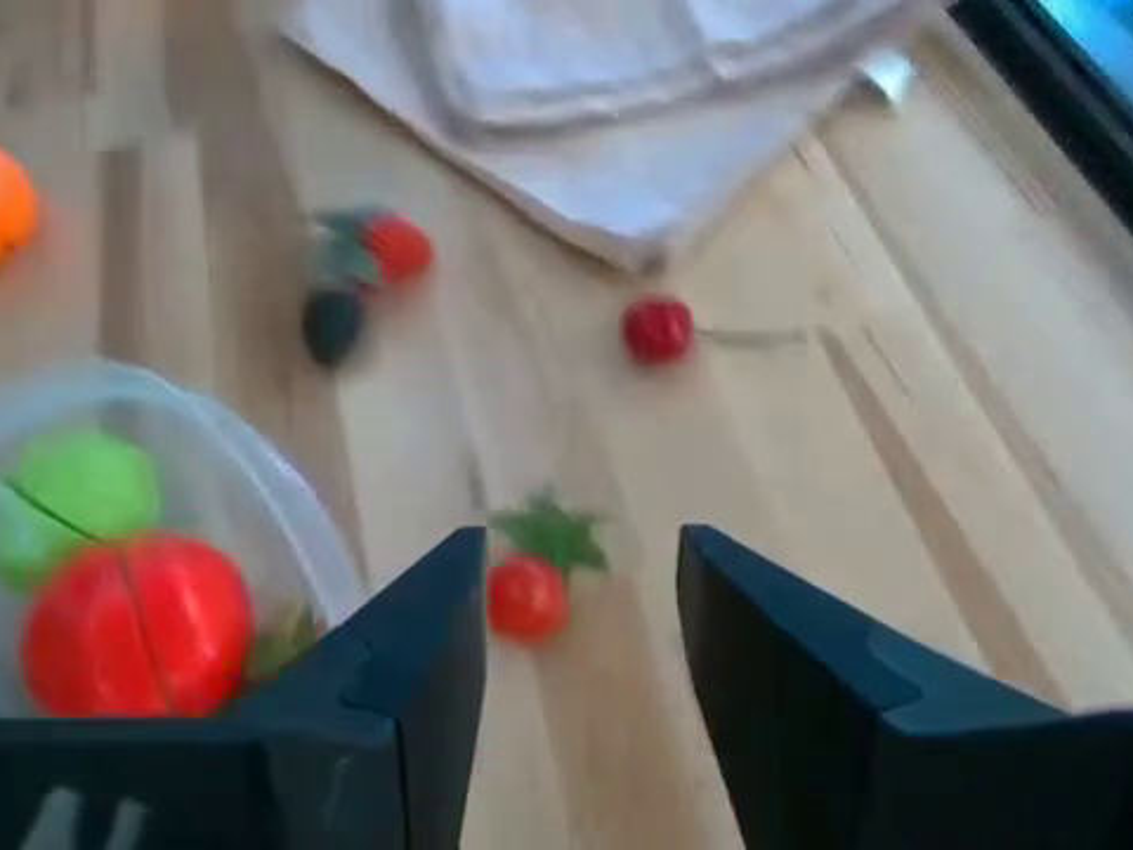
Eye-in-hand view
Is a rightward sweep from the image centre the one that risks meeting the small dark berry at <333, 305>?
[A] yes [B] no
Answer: B
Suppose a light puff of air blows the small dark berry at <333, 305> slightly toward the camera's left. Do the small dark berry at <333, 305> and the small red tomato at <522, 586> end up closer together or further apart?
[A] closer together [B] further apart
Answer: B
